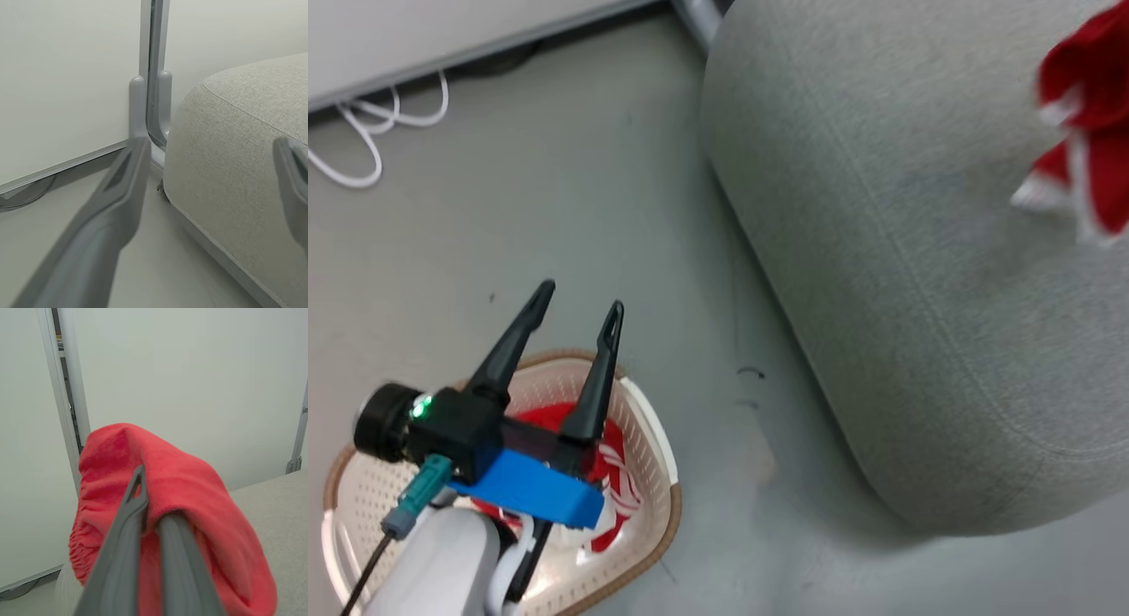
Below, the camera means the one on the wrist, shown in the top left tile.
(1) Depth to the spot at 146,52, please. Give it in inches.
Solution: Looks like 28.4 in.
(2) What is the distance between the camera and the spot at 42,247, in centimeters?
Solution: The depth is 65.8 cm.
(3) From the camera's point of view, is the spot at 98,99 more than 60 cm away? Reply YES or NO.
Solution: YES
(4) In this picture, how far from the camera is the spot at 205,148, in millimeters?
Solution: Estimated at 469 mm.
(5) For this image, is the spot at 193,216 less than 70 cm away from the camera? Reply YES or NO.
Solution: YES
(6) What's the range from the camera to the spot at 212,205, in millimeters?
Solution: It's roughly 485 mm from the lens.
